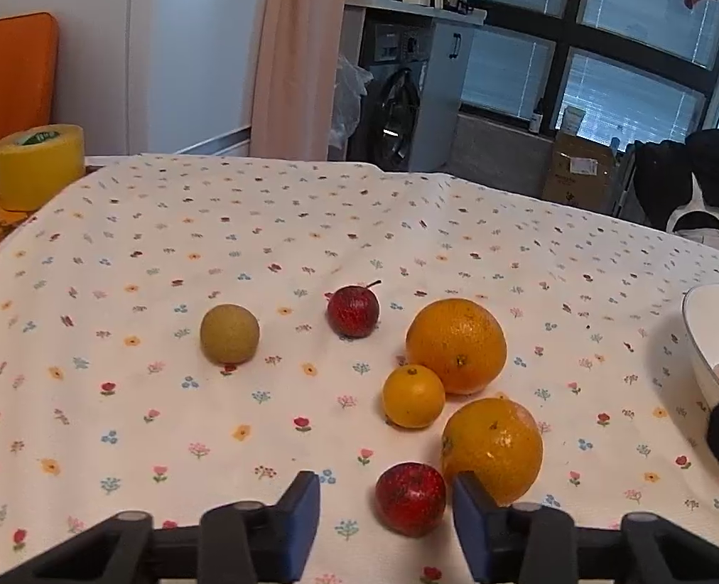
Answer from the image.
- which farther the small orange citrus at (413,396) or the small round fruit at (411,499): the small orange citrus
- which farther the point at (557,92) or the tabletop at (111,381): the point at (557,92)
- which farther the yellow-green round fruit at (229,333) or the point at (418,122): the point at (418,122)
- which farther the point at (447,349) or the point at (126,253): the point at (126,253)
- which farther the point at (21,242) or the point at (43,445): the point at (21,242)
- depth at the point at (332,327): 26.3 cm
